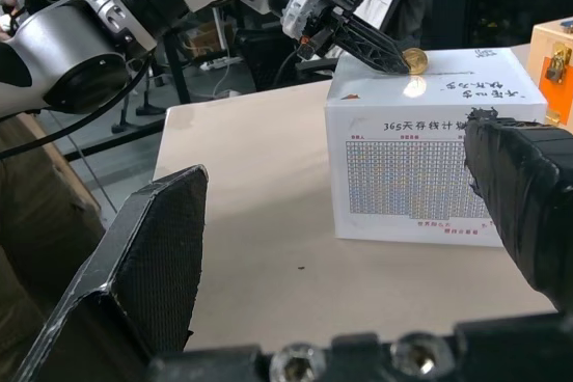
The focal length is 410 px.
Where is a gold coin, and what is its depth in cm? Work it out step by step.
Location: (414, 56)
Edge pixels: (415, 48), (415, 74)
Size in the image = 74 − 48 = 26 px
Real size ≈ 2.4 cm
Depth = focal length × real size / size in the image = 410 × 2.4 / 26 = 37.8 cm
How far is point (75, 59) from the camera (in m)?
0.303
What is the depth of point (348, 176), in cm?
36.0
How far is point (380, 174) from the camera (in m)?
0.349
